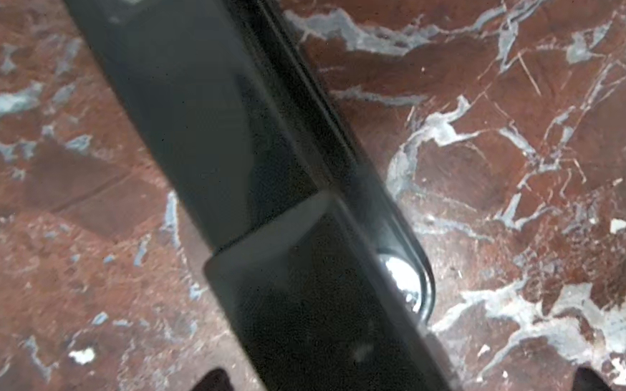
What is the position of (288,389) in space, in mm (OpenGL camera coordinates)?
(-3, -30, -88)

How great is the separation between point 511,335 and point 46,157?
0.150m

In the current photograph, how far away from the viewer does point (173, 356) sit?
0.164m

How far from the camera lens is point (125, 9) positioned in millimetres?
85

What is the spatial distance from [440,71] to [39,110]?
0.346 ft

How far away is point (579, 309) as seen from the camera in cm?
16.3

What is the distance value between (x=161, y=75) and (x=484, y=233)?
0.108m

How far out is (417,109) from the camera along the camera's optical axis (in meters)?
0.136

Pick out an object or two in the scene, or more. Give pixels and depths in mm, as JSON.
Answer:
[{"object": "all-black stapler", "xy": [220, 83], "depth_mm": 85}]

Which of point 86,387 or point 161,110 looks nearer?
point 161,110

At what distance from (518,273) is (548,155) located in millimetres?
39

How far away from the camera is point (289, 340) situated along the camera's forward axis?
0.283 ft

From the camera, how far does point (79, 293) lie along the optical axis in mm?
156

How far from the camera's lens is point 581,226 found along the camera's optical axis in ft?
0.495

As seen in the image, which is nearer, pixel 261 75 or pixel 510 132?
pixel 261 75

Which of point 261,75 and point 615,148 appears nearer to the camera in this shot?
point 261,75

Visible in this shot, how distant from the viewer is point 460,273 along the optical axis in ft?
0.512

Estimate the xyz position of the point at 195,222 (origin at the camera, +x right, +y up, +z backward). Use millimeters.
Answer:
(-19, -4, -90)
